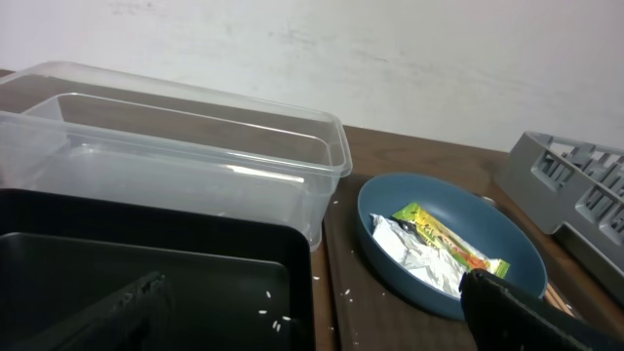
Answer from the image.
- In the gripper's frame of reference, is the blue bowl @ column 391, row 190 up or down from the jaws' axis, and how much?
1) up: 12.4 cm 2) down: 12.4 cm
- 2)
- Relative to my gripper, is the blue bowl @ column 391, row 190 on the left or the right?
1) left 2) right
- 2)
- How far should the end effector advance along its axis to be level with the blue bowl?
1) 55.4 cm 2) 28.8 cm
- 2)
